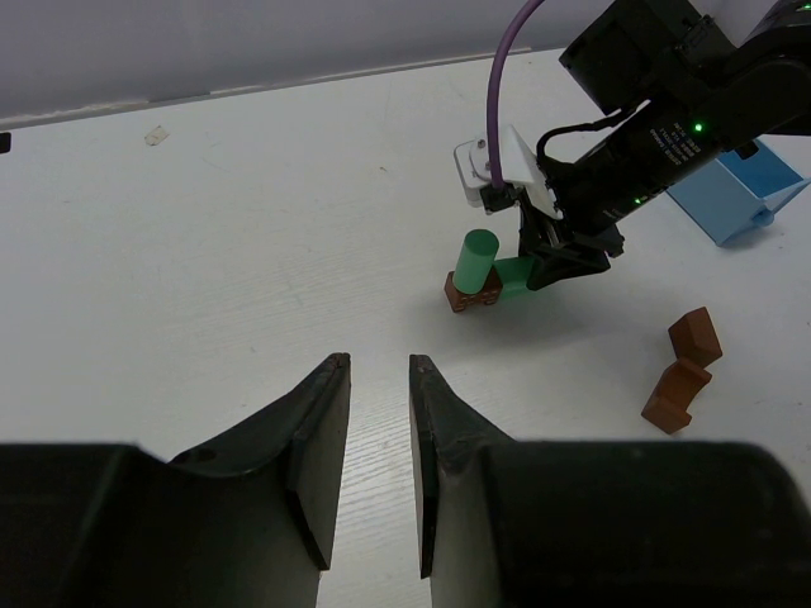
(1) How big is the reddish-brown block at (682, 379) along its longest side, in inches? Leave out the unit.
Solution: 2.5
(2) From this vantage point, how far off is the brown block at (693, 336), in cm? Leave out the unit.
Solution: 45.1
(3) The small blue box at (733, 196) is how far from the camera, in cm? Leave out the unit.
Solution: 51.4
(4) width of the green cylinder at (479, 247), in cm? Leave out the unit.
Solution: 2.8
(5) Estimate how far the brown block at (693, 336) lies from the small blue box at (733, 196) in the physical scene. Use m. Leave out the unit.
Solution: 0.175
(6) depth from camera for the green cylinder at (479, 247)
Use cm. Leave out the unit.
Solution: 41.0
